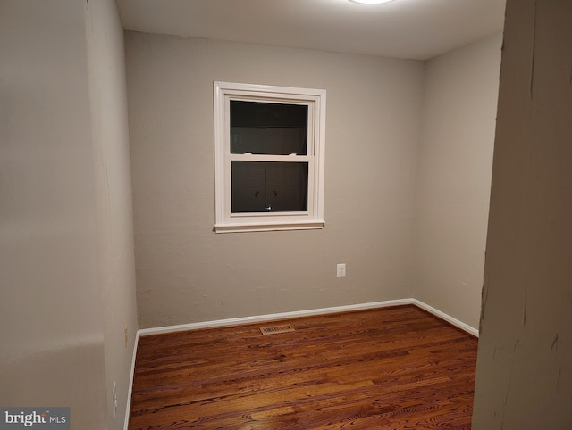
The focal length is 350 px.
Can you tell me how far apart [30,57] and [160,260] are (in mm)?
2323

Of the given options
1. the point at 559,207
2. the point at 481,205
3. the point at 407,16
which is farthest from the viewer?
the point at 481,205

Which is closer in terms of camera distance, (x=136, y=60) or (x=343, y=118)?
(x=136, y=60)

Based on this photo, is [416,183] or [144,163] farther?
[416,183]

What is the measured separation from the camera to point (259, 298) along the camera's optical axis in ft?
10.6

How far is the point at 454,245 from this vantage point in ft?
10.4

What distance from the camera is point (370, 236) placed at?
11.4 ft

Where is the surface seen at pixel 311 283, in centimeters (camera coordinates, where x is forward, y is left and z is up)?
(336, -24, -66)

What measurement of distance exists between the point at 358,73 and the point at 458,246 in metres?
1.82

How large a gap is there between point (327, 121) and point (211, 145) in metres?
1.08

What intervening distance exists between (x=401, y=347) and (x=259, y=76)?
252 centimetres

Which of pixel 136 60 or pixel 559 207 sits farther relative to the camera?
pixel 136 60

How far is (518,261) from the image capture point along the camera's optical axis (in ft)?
1.66

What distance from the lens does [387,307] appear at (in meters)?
3.61

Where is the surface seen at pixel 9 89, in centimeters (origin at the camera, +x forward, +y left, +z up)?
(70, 55, 25)

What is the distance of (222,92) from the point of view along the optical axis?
2.92 meters

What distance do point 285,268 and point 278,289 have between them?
0.21 m

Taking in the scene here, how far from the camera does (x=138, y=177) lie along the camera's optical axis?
2787mm

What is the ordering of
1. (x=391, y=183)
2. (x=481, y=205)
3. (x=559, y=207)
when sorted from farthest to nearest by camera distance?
(x=391, y=183) → (x=481, y=205) → (x=559, y=207)

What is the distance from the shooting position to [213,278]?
3082mm

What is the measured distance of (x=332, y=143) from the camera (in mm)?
3238

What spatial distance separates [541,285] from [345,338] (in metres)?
2.63

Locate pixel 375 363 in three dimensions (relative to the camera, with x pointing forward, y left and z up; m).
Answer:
(2.54, -0.65, -1.08)
